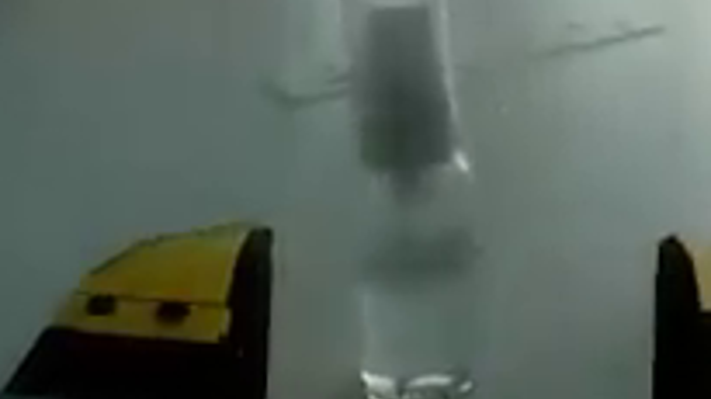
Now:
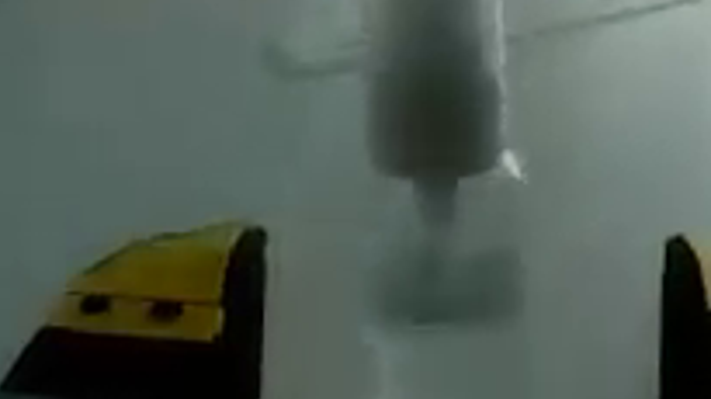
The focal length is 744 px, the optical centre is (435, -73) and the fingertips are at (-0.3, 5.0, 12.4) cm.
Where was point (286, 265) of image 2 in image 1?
[290, 265]
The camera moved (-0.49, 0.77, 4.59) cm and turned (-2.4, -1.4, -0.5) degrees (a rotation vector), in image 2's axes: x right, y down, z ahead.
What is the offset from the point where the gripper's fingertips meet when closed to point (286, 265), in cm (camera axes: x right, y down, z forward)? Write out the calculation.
Same point in image 1: (290, 265)
Lens distortion: too large to triangulate
Depth ≈ 20.4 cm
Right of the camera ≈ -4.5 cm
Down from the camera ≈ 10.2 cm
From the fingertips = (right, down, depth) - fingertips = (-4.5, 10.2, 20.4) - (-0.3, 5.0, 12.4) = (-4.2, 5.2, 8.0) cm
Would closing now pinch that exact spot? no
